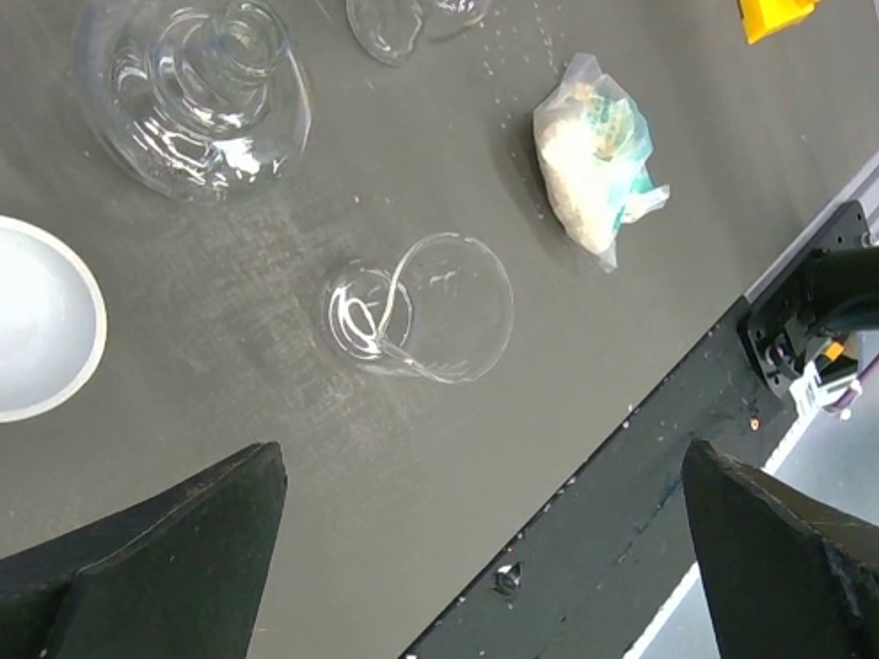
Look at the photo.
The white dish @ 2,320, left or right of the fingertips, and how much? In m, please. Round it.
left by 0.15 m
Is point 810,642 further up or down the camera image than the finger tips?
down
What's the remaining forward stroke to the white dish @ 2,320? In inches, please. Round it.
approximately 3 in
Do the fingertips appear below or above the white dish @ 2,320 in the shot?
below
